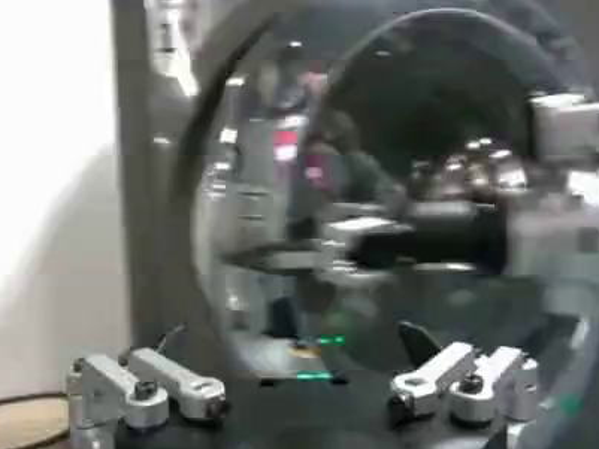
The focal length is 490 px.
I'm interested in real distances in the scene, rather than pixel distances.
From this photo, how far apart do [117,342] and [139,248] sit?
82.4 cm

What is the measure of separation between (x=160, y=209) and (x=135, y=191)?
37 millimetres

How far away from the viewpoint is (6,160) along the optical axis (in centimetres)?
119.1

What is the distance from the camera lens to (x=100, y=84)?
1229 mm

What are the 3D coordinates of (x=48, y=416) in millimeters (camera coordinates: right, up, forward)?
(-510, -392, 974)

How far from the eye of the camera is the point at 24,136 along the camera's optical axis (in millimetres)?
1199

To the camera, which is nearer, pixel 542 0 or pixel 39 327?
pixel 542 0

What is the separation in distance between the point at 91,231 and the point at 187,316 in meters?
0.825

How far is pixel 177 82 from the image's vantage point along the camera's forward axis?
524mm

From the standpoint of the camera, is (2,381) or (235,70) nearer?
(235,70)

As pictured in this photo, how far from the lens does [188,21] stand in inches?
20.61

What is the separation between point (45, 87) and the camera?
1.203 m

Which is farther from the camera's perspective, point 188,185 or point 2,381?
point 2,381

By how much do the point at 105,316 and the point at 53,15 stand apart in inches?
30.47

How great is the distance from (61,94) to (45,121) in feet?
0.261

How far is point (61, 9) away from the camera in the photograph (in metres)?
1.198

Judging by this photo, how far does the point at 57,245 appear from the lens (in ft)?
4.019

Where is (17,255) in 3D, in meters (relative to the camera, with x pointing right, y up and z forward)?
(-0.711, -0.079, 1.201)

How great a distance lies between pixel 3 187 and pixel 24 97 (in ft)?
0.756

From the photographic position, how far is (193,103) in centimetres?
52.6

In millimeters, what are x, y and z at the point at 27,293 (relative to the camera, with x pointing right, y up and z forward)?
(-686, -173, 1206)
